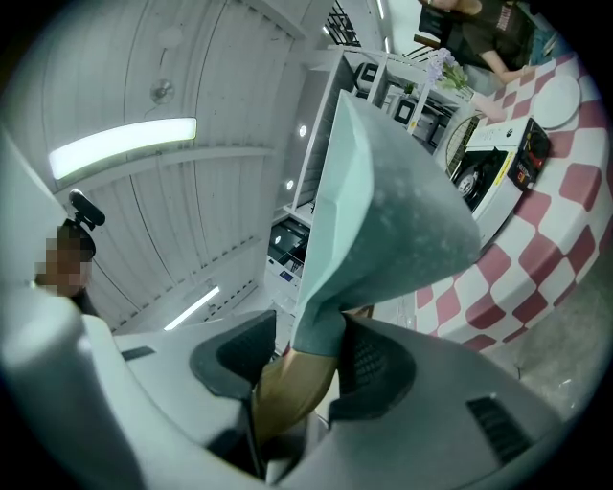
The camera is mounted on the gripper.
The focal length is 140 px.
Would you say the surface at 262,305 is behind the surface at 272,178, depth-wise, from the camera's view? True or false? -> True
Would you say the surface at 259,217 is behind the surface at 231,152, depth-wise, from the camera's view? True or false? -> True
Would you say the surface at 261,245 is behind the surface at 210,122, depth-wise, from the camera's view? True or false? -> True
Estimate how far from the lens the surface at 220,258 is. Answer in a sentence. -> The camera sees the surface at 220,258 at a depth of 2.54 m.
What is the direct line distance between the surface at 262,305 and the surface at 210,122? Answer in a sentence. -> Going straight from the surface at 262,305 to the surface at 210,122 covers 4.30 m.
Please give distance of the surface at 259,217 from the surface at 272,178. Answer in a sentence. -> The distance separating the surface at 259,217 and the surface at 272,178 is roughly 0.88 m.
